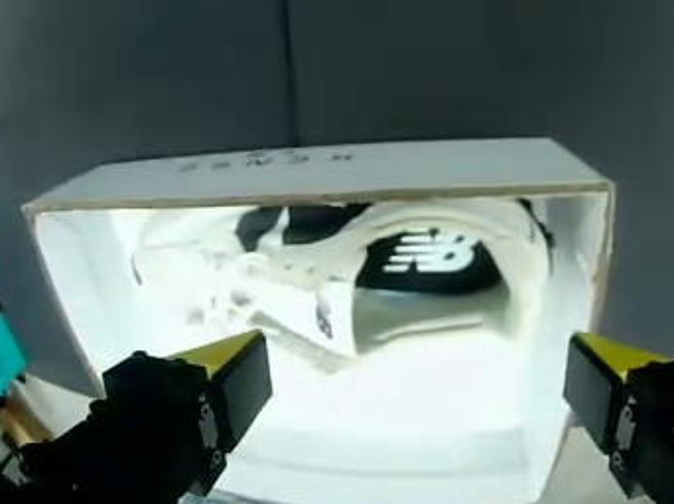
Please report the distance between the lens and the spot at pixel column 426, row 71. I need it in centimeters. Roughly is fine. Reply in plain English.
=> In camera coordinates, the spot at pixel column 426, row 71 has a depth of 24 cm.
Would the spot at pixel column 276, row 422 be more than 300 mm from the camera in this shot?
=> Yes
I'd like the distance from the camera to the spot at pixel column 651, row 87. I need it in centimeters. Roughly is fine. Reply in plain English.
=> From where the picture was taken, the spot at pixel column 651, row 87 is about 21 cm away.
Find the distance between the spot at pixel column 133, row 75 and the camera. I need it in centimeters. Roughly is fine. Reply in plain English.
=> The distance between the lens and the spot at pixel column 133, row 75 is 29 cm.
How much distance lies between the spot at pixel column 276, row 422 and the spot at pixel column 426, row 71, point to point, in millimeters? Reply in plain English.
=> The spot at pixel column 276, row 422 and the spot at pixel column 426, row 71 are 366 mm apart.
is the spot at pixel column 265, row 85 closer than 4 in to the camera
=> No
